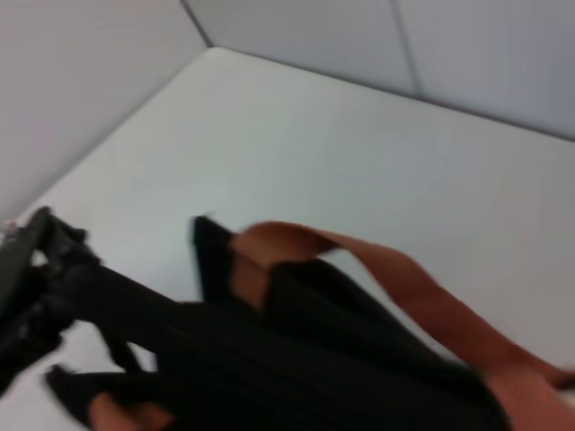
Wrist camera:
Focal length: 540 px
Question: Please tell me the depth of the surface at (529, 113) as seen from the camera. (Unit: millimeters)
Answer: 463 millimeters

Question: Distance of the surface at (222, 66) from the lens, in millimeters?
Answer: 767 millimeters

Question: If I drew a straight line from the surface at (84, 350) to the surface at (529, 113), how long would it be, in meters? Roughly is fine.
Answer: 0.46 meters

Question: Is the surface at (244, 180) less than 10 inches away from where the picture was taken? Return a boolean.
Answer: false

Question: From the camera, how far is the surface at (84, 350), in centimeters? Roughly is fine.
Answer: 53 centimeters

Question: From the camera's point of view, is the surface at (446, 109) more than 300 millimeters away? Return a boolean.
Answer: true

